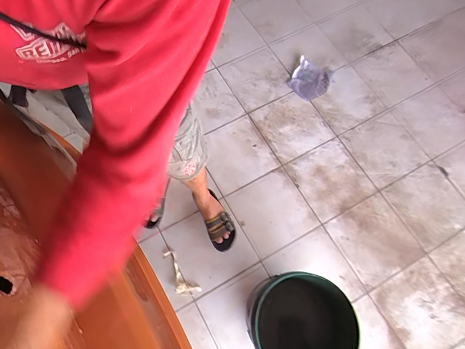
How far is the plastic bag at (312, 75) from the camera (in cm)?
149.5
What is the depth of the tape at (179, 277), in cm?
117.9
